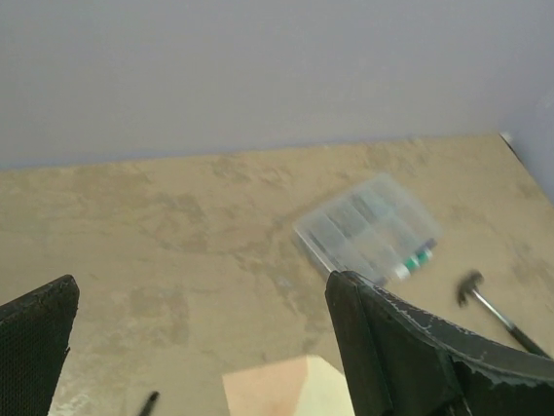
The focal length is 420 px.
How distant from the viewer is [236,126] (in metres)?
0.661

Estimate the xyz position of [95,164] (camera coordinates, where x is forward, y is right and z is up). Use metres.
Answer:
(0.618, -0.279, 0.068)

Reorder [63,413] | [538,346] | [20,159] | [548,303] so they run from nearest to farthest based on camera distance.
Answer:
[63,413], [20,159], [538,346], [548,303]

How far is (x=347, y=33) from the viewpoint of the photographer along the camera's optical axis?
586 mm

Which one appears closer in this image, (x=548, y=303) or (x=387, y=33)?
(x=387, y=33)

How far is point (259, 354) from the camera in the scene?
0.526 meters

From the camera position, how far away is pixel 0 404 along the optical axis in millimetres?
83

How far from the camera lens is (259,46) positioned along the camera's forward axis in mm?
554

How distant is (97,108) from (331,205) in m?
0.363

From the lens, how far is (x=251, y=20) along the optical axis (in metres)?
0.519

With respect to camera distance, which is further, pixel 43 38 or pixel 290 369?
pixel 290 369

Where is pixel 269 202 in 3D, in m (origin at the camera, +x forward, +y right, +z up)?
(0.665, -0.014, 0.009)

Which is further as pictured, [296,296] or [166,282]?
[296,296]

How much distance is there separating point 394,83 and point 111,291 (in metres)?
0.539

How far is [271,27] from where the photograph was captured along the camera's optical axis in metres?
0.538

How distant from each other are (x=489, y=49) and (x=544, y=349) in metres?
0.468

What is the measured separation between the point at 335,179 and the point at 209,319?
33.0 centimetres

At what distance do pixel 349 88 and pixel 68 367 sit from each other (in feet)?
1.832

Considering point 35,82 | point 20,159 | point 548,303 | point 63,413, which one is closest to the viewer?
point 63,413

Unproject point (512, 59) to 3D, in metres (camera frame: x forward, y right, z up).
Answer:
(0.751, 0.397, 0.251)

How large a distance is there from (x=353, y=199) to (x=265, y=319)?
0.772 feet

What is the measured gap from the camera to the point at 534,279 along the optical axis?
0.721 metres

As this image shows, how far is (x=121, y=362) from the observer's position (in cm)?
47.4
